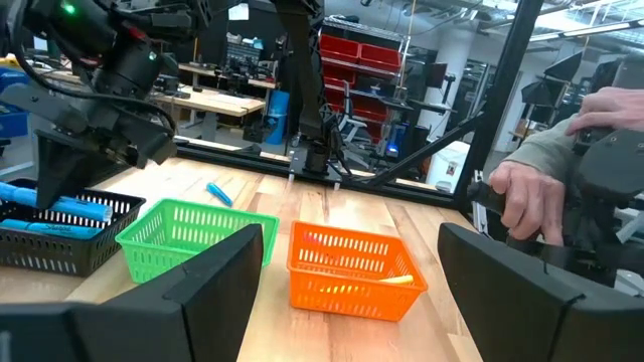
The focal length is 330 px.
A point further along the ray from the slim blue plastic marker seen at [78, 207] past the yellow marker seen at [406, 280] lies on which side of the yellow marker seen at [406, 280], right or left?
A) right
B) left

A)

Facing the camera, which way do I nudge the yellow marker seen at [406, 280] so it gets nearer the slim blue plastic marker seen at [78, 207], my right or left?
A) right
B) left

A)

In image coordinates where y increases downward, which object has the bigger y value: the yellow marker seen at [406, 280] or the slim blue plastic marker seen at [78, 207]?
A) the yellow marker
B) the slim blue plastic marker

A)

Picture a shutter sliding down over the image from the top. Which gets covered first: the slim blue plastic marker seen at [78, 207] or the yellow marker seen at [406, 280]?
A) the yellow marker
B) the slim blue plastic marker

B)

